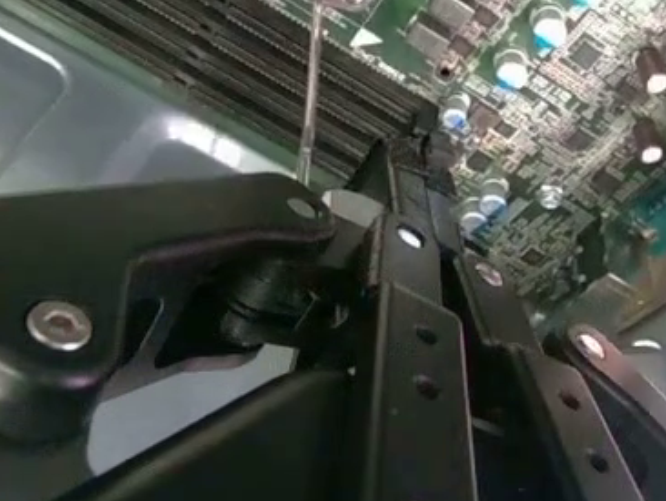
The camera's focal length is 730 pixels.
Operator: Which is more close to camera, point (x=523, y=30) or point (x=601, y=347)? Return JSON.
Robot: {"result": "point (x=601, y=347)"}
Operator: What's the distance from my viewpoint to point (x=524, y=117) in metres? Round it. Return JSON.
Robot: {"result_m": 0.20}
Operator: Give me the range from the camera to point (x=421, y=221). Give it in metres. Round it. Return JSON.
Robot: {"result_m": 0.13}
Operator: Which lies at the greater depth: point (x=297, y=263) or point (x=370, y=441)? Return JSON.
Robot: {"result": "point (x=297, y=263)"}
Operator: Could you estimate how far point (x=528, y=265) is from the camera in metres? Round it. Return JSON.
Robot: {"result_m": 0.24}
